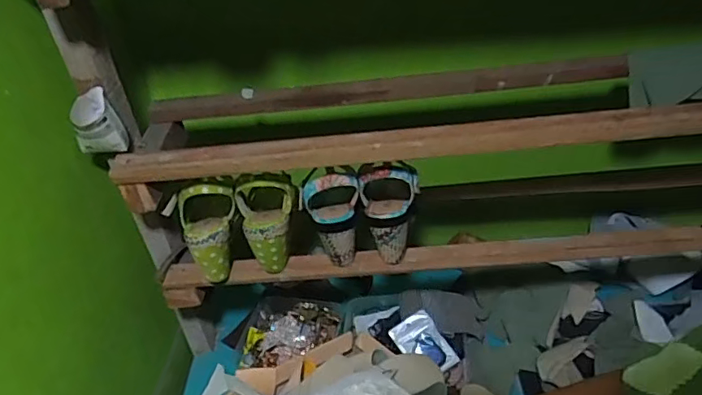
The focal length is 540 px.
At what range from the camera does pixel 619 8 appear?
39.10 inches

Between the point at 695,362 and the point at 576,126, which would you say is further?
the point at 576,126

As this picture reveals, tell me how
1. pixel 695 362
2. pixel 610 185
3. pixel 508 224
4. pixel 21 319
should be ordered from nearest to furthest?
pixel 695 362 < pixel 21 319 < pixel 610 185 < pixel 508 224

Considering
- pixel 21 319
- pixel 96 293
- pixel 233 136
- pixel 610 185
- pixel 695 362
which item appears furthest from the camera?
pixel 233 136

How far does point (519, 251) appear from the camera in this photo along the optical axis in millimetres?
767

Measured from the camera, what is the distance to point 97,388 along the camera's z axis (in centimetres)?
79.5

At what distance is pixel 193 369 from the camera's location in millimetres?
1004

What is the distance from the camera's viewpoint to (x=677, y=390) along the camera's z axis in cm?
35.1

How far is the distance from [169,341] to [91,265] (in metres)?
0.267

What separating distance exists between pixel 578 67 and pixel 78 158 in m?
0.720

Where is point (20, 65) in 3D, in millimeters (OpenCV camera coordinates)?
(-385, -154, 630)

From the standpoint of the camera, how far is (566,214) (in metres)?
1.137

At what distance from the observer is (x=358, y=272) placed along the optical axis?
2.575ft

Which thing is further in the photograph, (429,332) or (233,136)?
(233,136)

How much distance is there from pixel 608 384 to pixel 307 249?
834mm

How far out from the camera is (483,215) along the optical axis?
113.9 centimetres

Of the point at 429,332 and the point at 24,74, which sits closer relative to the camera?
the point at 24,74

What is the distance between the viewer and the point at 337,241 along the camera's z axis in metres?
0.742

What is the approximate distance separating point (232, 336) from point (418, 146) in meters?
0.559

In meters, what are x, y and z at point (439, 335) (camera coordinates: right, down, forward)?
(0.142, 0.219, 0.862)

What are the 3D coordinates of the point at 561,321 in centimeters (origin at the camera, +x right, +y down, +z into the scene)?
(36.2, 21.3, 93.2)

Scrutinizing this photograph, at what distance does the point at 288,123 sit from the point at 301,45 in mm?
170

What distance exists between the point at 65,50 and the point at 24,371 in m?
0.383
